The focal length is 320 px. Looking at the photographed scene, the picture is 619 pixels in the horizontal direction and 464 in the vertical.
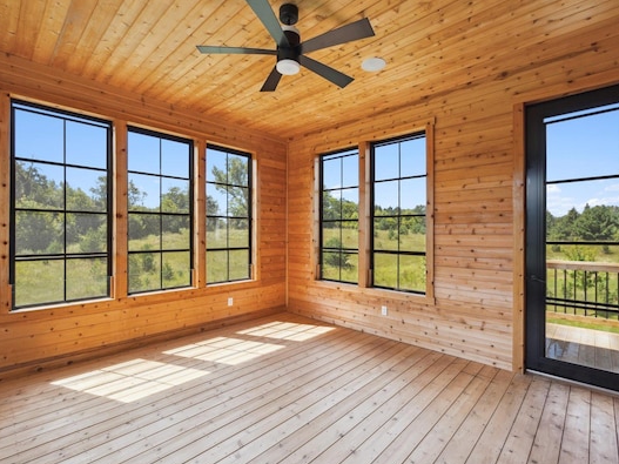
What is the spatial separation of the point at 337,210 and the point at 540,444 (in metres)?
3.35

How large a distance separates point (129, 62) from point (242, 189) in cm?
216

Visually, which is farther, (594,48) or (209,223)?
(209,223)

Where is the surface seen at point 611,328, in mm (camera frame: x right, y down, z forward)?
(2473, 789, 2595)

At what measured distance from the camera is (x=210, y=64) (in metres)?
3.02

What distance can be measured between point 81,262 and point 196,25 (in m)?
2.60

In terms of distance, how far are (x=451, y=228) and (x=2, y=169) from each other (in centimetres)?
430

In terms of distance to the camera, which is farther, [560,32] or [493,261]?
[493,261]

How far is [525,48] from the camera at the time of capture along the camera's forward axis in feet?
8.78

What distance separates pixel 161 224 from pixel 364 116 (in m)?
2.92

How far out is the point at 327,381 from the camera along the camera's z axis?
2.89m

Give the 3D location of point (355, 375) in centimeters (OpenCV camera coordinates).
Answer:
(43, 134, 301)

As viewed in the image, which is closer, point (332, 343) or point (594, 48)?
point (594, 48)

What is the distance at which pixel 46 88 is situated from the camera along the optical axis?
318 centimetres

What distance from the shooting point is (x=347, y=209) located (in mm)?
4601

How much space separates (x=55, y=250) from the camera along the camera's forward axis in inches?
130

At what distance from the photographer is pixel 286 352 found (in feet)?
11.6

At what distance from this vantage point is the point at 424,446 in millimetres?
1996

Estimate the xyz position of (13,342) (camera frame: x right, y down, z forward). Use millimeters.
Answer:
(-2656, 994, 2985)

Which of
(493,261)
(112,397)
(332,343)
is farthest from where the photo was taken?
(332,343)

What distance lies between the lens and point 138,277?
3814 millimetres

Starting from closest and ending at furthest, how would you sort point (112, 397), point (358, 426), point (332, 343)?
point (358, 426), point (112, 397), point (332, 343)

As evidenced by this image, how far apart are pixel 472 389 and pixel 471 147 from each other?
7.55 feet
